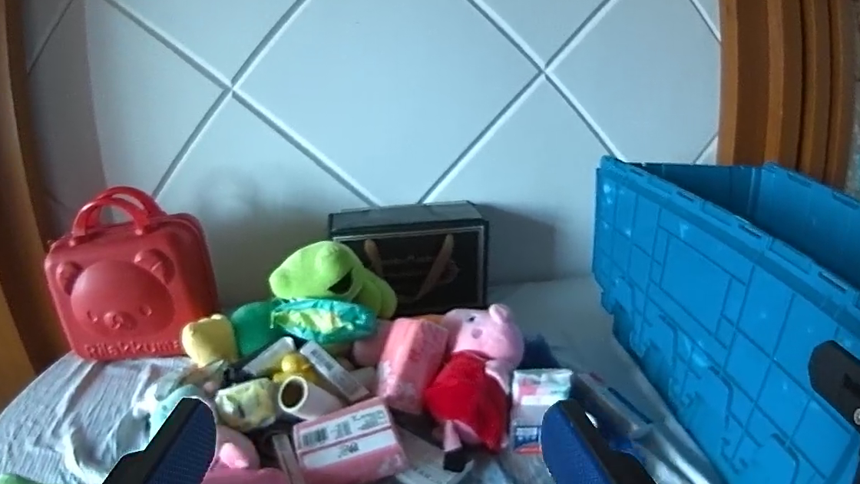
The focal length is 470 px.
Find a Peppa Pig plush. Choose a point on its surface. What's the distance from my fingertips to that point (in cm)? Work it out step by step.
Where the fingertips would meet: at (378, 397), depth ≈ 13.1 cm
Peppa Pig plush: at (467, 395), depth ≈ 53.5 cm
Ahead = object depth - fingertip depth = 53.5 - 13.1 = 40.4 cm
Right of the fingertips ≈ 10.2 cm
Down from the fingertips ≈ 10.7 cm
Straight-line distance = sqrt(ahead^2 + right^2 + down^2) = sqrt(40.4^2 + 10.2^2 + 10.7^2) = 43.0 cm
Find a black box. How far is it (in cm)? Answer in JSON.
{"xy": [428, 250], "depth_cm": 81.7}
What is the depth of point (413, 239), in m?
0.81
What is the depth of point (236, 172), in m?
0.87
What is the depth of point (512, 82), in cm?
83.7
